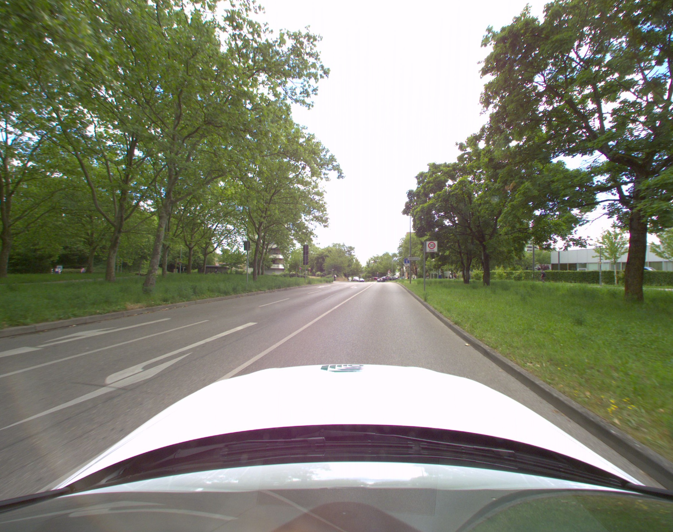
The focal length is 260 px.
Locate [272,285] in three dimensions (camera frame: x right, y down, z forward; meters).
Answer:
(-4.51, 1.34, 18.61)

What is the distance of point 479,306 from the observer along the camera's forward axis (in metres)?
8.59

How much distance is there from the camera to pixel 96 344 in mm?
5327

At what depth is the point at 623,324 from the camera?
221 inches

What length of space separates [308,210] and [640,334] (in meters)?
22.0

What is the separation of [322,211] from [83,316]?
715 inches

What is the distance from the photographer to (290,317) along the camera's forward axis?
8.30m

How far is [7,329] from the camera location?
5.88 meters

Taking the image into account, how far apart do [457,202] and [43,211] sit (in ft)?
123

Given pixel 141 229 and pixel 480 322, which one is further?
pixel 141 229

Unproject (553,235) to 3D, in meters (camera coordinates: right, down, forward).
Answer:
(12.77, -1.76, 15.37)

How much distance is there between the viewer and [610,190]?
10.6 metres

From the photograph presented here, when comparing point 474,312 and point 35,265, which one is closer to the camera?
point 474,312

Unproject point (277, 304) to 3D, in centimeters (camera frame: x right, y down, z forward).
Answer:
(-251, 162, 1127)

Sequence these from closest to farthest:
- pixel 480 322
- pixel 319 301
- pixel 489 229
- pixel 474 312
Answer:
pixel 480 322 < pixel 474 312 < pixel 319 301 < pixel 489 229

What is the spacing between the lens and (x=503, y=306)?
823 cm

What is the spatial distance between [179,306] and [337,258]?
2200 inches

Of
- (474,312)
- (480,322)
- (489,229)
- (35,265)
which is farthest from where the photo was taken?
(35,265)

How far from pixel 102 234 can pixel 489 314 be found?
42418 mm

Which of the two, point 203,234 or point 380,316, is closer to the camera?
point 380,316

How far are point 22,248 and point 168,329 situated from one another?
117 feet

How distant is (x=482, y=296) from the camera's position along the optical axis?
1141cm

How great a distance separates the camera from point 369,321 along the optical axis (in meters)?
7.61
